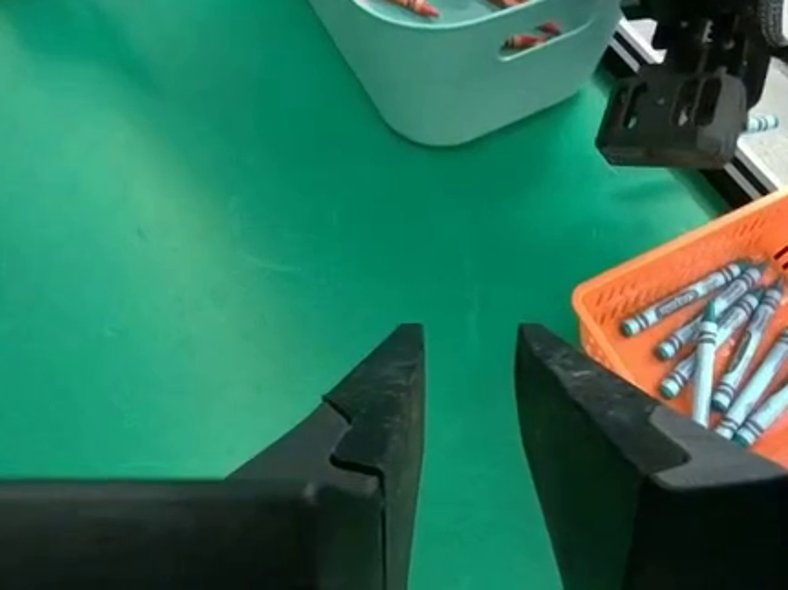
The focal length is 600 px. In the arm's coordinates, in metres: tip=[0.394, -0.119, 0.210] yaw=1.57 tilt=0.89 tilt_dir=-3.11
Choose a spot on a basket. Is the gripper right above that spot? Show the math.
Basket: at (777, 335)
Where the gripper would land: (466, 514)
Gap right in the image ~ 0.172 m
Gap up in the image ~ 0.088 m
Image right, in the arm's axes = (cos(yaw), sin(yaw)) = (cos(1.57), sin(1.57)) = (0.001, 1.000)
Image up, in the arm's axes = (-sin(yaw), cos(yaw)) = (-1.000, 0.001)
Move = gap right * image right + gap up * image up = 0.172 * (0.001, 1.000) + 0.088 * (-1.000, 0.001) = (-0.088, 0.172) m
Target = tip + move = (0.394, -0.119) + (-0.088, 0.172) = (0.306, 0.053) m
Length of the move = sqrt((-0.088)**2 + 0.172**2) = 0.193 m
Lined up (within 0.02 m)? 0.193 >= 0.02, so no
